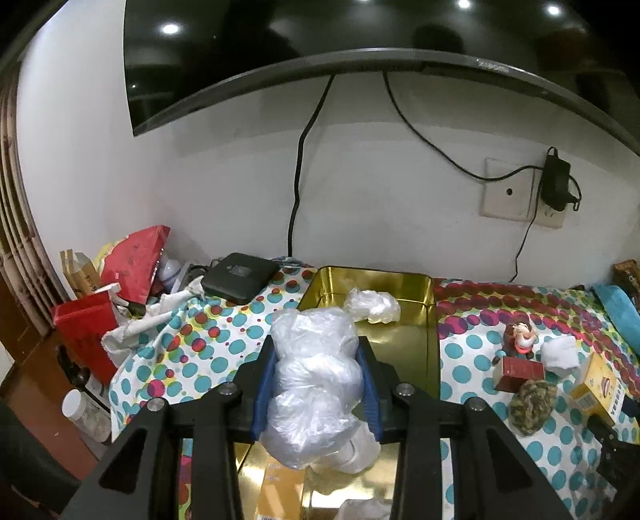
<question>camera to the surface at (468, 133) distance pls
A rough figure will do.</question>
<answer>24 cm</answer>
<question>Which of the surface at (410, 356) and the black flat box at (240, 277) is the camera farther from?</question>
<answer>The black flat box at (240, 277)</answer>
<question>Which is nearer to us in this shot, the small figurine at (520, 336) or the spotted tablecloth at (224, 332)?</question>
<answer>The small figurine</answer>
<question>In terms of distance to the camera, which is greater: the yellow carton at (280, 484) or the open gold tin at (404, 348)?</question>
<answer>The open gold tin</answer>
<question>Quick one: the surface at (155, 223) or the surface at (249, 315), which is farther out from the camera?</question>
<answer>The surface at (155, 223)</answer>
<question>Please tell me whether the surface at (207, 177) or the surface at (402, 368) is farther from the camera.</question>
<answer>The surface at (207, 177)</answer>
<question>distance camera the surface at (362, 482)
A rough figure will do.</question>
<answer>15 cm</answer>
